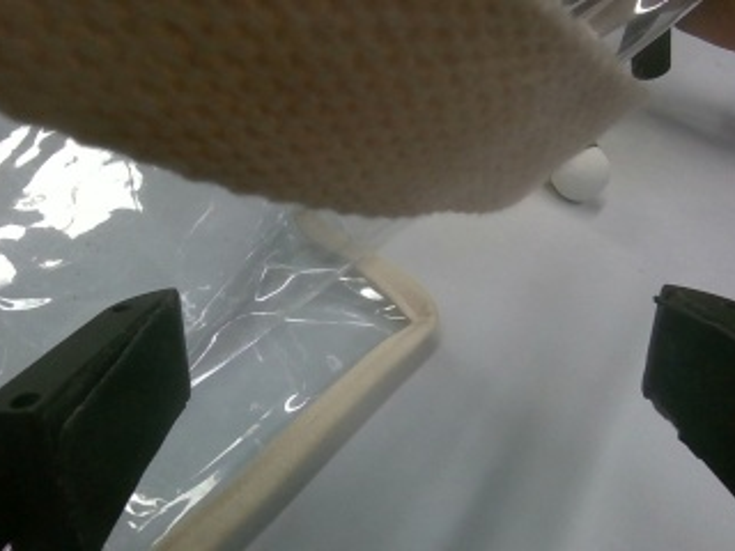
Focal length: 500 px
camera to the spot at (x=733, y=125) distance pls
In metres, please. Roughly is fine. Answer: 0.35 metres.
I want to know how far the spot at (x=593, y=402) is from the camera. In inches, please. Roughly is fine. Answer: 7 inches.
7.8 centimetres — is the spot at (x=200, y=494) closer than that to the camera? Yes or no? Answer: No.
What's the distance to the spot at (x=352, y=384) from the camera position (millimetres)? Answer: 148 millimetres.
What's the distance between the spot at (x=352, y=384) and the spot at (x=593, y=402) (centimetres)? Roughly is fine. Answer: 8 centimetres.
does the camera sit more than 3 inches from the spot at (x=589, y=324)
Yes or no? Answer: Yes.
